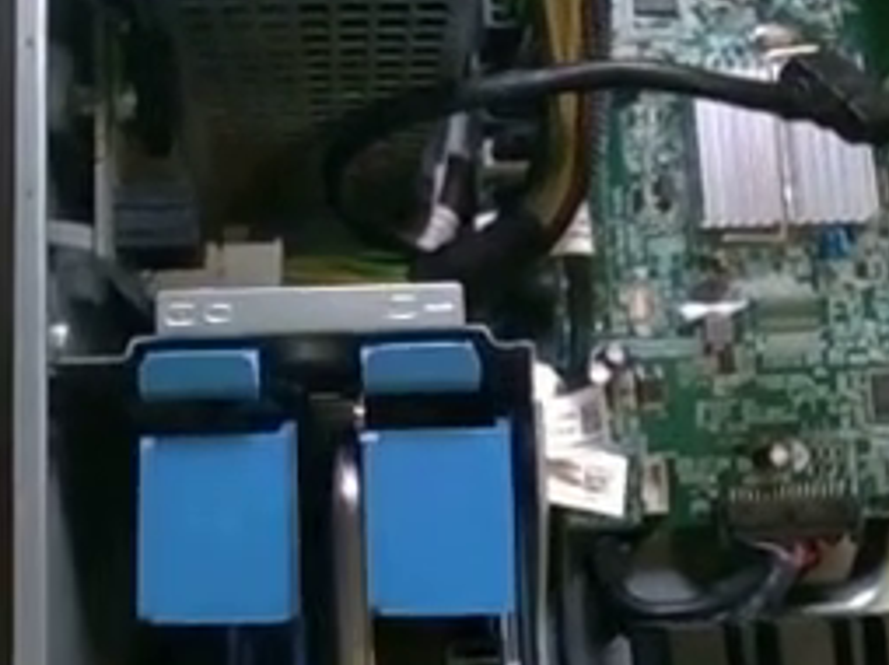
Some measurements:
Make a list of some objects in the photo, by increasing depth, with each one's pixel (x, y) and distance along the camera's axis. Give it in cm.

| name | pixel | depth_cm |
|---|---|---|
| black power cable | [764, 579] | 31.9 |
| silver heatsink | [757, 173] | 33.7 |

